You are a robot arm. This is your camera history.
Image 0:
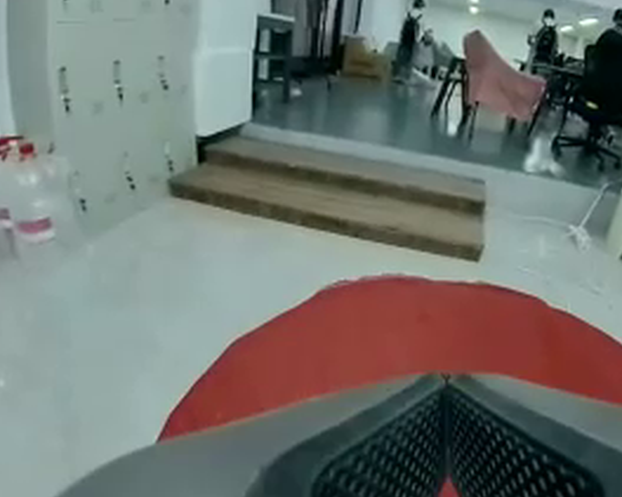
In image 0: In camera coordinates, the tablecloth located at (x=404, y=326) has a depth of 0.360 metres.
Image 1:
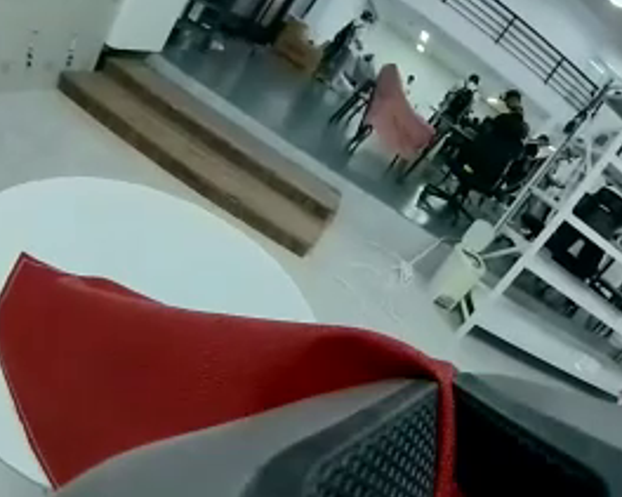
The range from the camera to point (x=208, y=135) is 2.104 metres.
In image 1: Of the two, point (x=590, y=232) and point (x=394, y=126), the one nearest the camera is point (x=590, y=232).
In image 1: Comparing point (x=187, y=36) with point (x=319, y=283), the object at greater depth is point (x=187, y=36).
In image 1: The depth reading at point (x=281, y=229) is 1.893 metres.
